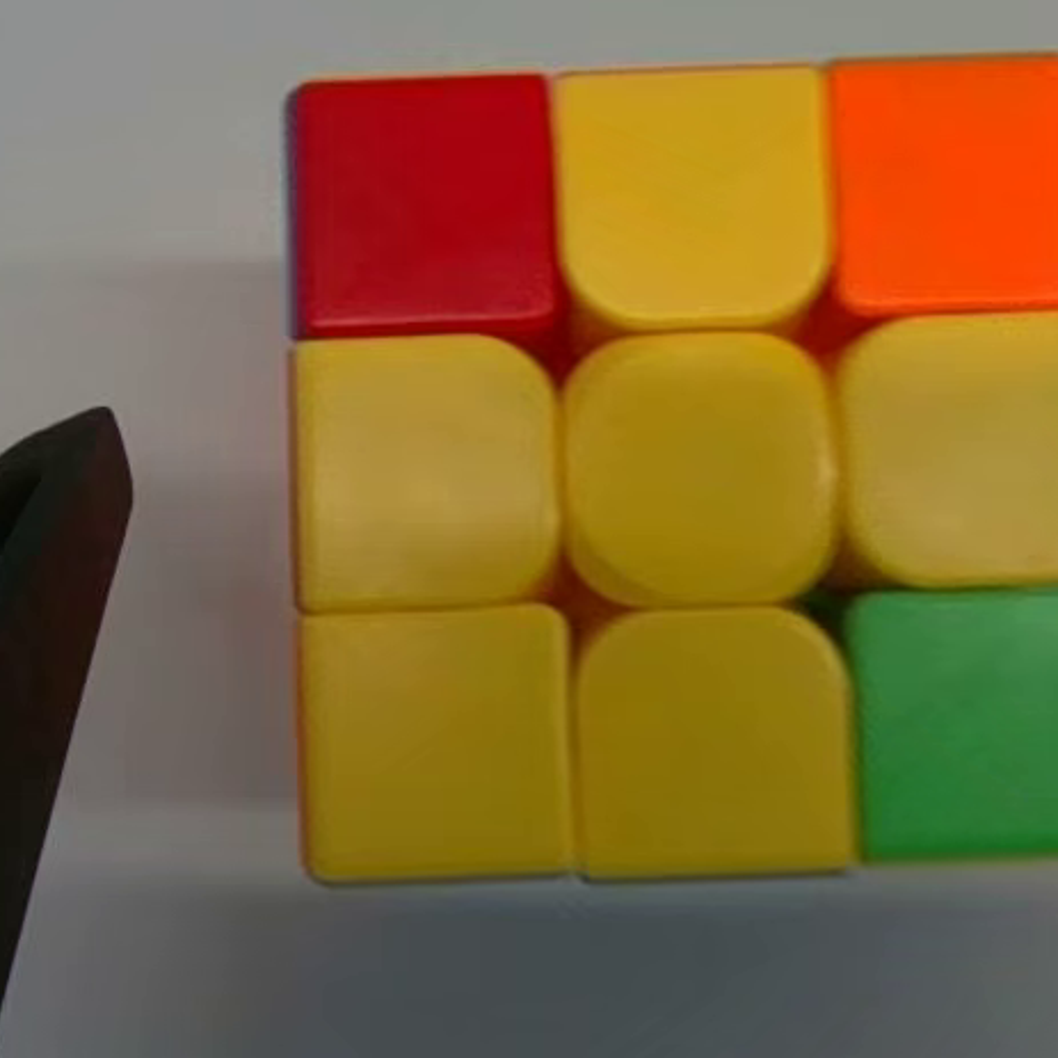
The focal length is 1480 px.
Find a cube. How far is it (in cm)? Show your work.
Pixel: (990, 748)
Edges: (978, 590), (991, 855)
Span in the image = sqrt((991 - 978)^2 + (855 - 590)^2) = 265 px
Real span ≈ 1.9 cm
Distance from the camera = focal length * real span / span in the image = 1480 * 1.9 / 265 = 10.6 cm
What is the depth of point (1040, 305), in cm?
10.7
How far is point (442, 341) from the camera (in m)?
0.106
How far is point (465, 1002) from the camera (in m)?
0.159
